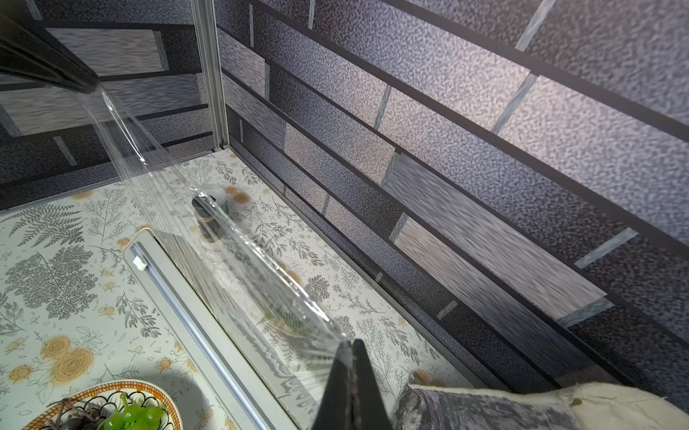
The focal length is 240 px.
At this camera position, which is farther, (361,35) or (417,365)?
(417,365)

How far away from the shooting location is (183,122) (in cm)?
69.1

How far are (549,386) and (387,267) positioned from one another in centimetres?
34.6

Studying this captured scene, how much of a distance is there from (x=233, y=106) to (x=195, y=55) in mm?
132

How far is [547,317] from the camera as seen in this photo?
386 millimetres

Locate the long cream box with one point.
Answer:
[187,309]

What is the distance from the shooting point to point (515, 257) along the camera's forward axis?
0.381 meters

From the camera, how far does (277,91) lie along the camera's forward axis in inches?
21.67

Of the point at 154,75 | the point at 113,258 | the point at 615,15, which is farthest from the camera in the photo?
the point at 154,75

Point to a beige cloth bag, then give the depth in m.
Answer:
(559, 406), 0.202 m

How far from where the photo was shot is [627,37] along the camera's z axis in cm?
23.1

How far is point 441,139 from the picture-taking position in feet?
1.232

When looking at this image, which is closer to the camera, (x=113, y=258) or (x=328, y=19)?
(x=328, y=19)

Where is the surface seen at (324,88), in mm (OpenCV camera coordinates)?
(-45, -232, 466)

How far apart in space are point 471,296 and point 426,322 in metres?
0.144

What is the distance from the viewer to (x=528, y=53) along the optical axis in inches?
10.91

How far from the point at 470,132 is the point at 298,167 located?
0.413 metres

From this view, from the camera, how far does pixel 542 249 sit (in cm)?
35.2

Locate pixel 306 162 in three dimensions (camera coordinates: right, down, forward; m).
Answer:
(-0.100, -0.125, 0.594)
